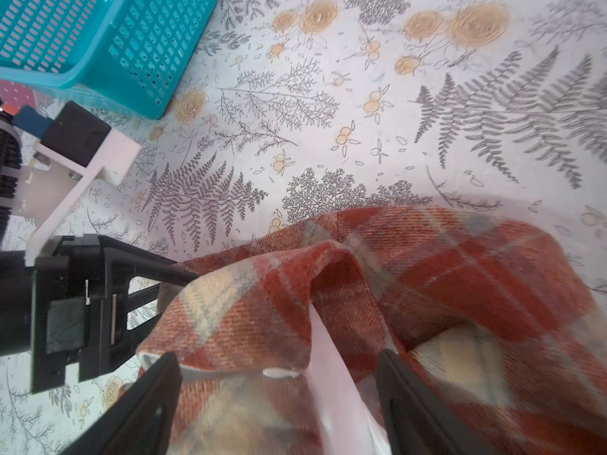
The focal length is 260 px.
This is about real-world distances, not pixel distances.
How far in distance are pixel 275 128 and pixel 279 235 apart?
4.59 inches

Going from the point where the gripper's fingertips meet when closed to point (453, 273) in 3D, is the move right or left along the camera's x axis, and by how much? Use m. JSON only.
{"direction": "right", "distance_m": 0.087}

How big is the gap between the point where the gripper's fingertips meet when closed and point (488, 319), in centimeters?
11.3

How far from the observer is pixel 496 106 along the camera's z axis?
200 millimetres

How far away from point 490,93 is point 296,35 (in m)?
0.19

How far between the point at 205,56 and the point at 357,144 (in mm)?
237

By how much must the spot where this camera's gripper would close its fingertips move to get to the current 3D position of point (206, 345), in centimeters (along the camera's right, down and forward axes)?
(-2.9, -0.4, 0.7)

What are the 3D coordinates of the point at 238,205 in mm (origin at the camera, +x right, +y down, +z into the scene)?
(-64, -20, 243)

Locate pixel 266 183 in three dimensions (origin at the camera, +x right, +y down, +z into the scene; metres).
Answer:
(-0.036, -0.040, 0.240)

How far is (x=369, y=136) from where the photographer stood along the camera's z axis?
0.22 metres

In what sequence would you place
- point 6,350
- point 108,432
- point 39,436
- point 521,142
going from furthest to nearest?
point 39,436, point 521,142, point 6,350, point 108,432

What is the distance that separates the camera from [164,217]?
26.6 centimetres

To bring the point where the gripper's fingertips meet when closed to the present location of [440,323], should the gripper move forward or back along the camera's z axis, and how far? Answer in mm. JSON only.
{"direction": "forward", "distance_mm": 70}

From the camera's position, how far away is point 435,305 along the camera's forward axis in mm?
155

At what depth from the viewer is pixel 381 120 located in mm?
223

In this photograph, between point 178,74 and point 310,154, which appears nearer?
point 310,154

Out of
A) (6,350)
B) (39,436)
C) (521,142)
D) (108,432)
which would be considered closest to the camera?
(108,432)

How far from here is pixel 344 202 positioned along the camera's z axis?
0.21 metres

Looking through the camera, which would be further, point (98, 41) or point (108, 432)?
point (98, 41)

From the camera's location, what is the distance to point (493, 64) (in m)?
0.21

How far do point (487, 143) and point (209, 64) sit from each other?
11.95 inches

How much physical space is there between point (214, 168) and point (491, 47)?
0.840 feet

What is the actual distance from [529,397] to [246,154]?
0.829ft

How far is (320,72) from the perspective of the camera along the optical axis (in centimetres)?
25.4

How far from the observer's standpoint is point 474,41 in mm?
217

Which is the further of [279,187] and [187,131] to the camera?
[187,131]

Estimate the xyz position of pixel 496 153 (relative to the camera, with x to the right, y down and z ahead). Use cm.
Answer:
(13.4, -4.9, 19.3)
